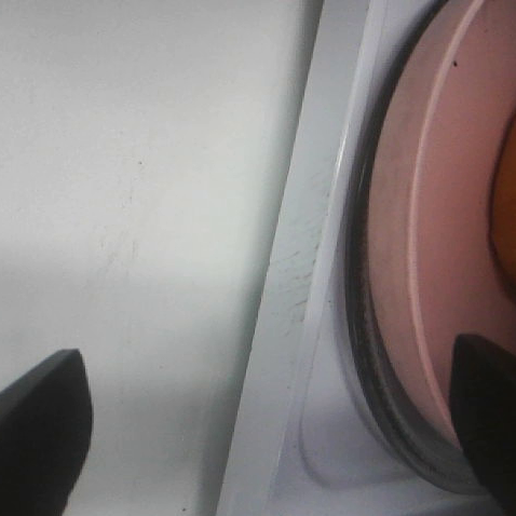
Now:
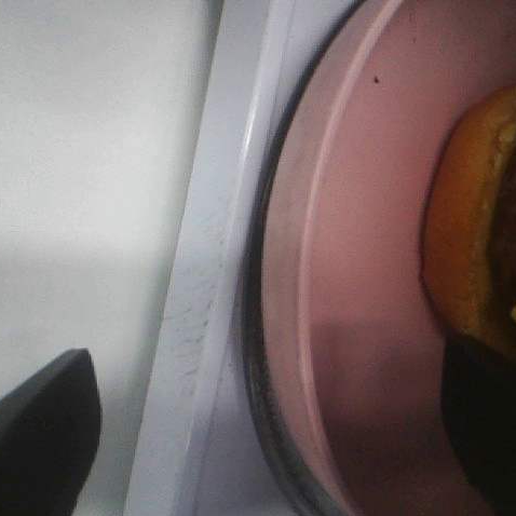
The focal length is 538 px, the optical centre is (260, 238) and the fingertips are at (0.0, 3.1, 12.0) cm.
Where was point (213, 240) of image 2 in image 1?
[319, 194]
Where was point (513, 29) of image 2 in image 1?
out of view
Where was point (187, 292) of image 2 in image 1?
[293, 239]
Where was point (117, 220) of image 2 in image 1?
[230, 183]
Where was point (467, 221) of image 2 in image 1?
out of view
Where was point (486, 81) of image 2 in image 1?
out of view
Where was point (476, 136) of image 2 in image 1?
out of view
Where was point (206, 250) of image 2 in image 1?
[312, 203]
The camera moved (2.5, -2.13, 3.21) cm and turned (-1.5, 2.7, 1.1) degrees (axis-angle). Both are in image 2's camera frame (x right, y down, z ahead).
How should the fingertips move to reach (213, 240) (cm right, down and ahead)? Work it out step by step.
In image 1: (319, 194)
Lens distortion: small
With the camera's turn undone = (319, 194) rotated by (1.5, -2.7, -1.1) degrees = (293, 179)
Shift in x = 293 - 213 = 80 px
Pixels from centre = 293 - 260 = 33 px
Depth = (focal length * move right - pixels from centre * move ahead) / shift = (538 * 2.5 - 33 * 3.21) / 80 = (1345 - 105.93) / 80 = 1239.07 / 80 = 15.5 cm
Right of the camera = (x - centre x) * depth / focal length = (213 - 260) * 15.5 / 538 = -1.4 cm
Down from the camera = (y - centre y) * depth / focal length = (240 - 238) * 15.5 / 538 = 0.1 cm
From the fingertips = (right, down, depth) - fingertips = (-1.4, 0.1, 15.5) - (0.0, 3.1, 12.0) = (-1.4, -3.0, 3.5) cm
Between the fingers? no
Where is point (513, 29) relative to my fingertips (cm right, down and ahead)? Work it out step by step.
In image 1: out of view, so can't triangulate
Depth ≈ 19.9 cm
Right of the camera ≈ 9.2 cm
Down from the camera ≈ -7.6 cm
From the fingertips = (right, down, depth) - fingertips = (9.2, -7.6, 19.9) - (0.0, 3.1, 12.0) = (9.2, -10.7, 7.9) cm
Between the fingers? no
